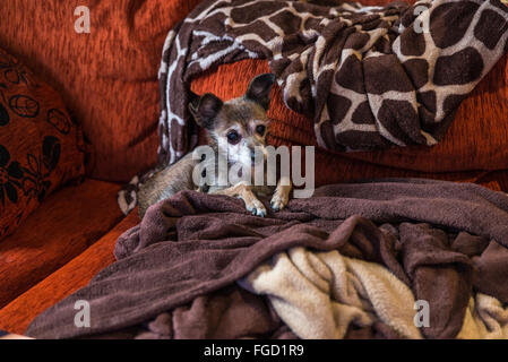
Operator: Please report the distance between the lens and the small dog near column 227, row 145. No need to be exact. Say it as you would aloud.
Robot: one hundred twenty-four centimetres
